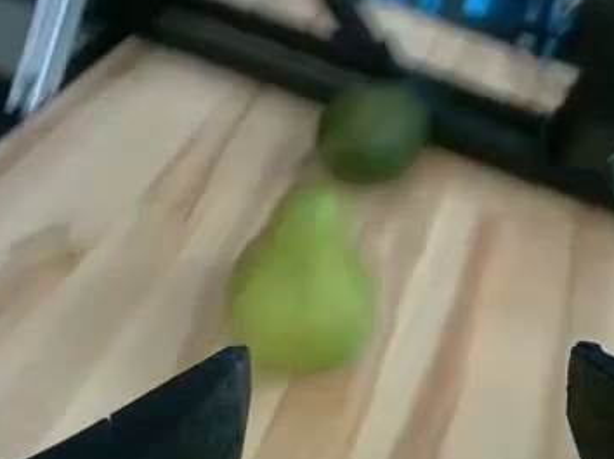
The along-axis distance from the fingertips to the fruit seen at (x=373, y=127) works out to 270 millimeters.
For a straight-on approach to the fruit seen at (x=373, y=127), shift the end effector 8 millimeters to the left and 21 millimeters up.
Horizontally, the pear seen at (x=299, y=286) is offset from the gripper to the left.
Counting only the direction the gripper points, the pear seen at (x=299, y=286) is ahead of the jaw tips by 140 millimeters.
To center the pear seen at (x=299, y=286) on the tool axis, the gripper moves 42 millimeters to the left and 36 millimeters down.
